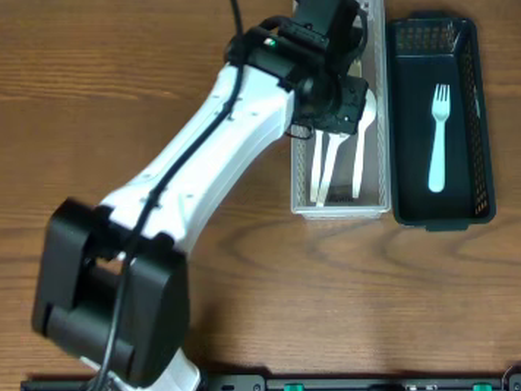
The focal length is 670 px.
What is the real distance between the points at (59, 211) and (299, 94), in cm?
22.0
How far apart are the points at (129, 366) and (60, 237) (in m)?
0.099
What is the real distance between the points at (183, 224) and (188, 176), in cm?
3.8
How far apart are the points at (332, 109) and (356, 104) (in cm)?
3.1
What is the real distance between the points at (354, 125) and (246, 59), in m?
0.203
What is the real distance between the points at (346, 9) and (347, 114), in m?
0.132
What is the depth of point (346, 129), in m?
0.734
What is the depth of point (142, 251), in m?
0.429
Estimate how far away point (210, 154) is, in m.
0.492
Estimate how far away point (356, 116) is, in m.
0.733
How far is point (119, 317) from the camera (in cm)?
43.7
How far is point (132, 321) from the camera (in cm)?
43.5
